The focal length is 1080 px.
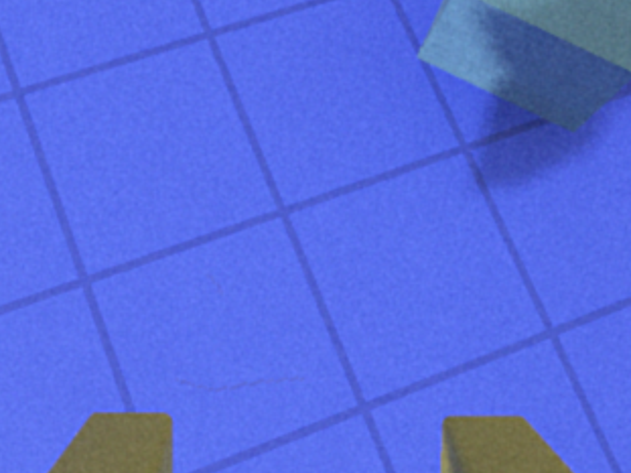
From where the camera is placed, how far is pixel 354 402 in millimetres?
204

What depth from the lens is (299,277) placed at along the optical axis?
0.209m

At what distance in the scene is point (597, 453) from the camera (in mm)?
209

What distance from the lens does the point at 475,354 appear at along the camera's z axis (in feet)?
0.690

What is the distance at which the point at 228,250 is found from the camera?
0.681ft

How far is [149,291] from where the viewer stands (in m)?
0.203

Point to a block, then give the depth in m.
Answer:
(552,1), 0.201 m
